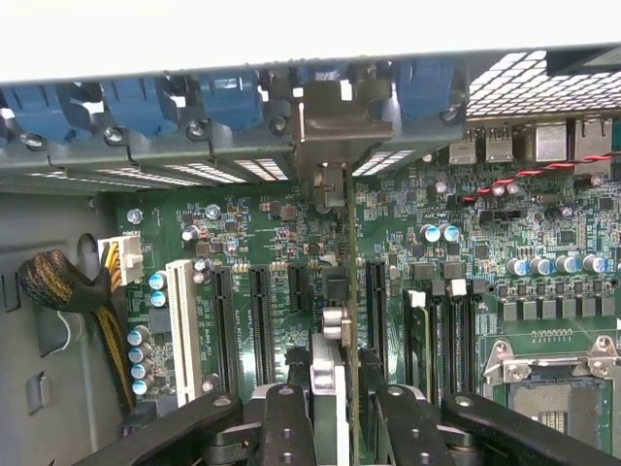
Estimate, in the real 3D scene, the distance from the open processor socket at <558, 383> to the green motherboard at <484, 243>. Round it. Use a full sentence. The estimated distance from the green motherboard at <484, 243> to the open processor socket at <558, 383> is 9 cm.
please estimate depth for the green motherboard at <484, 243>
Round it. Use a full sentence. The depth of the green motherboard at <484, 243> is 20 cm.
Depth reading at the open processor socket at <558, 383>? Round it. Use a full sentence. Along the camera's viewing axis, the open processor socket at <558, 383> is 21 cm out.
